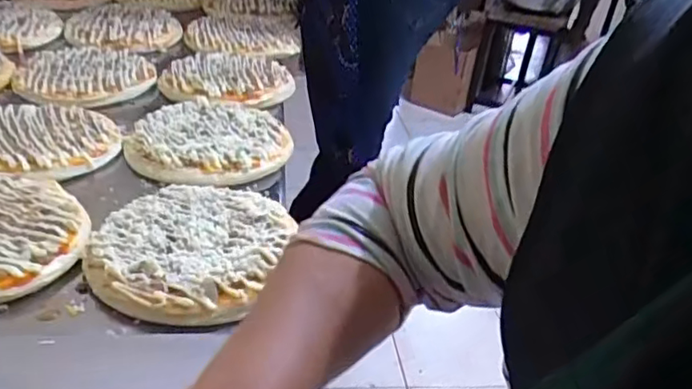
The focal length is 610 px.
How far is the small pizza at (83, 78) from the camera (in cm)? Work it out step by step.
Endpoints: (15, 69), (156, 83)
Physical size ~ 20.7 cm
Apparent size = sqrt((156 - 15)**2 + (83 - 69)**2) = 142 px
Depth = focal length * physical size / apparent size = 610 * 20.7 / 142 = 88.9 cm
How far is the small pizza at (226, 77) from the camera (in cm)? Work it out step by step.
Endpoints: (159, 76), (295, 87)
Physical size ~ 20.4 cm
Apparent size = sqrt((295 - 159)**2 + (87 - 76)**2) = 136 px
Depth = focal length * physical size / apparent size = 610 * 20.4 / 136 = 91.5 cm
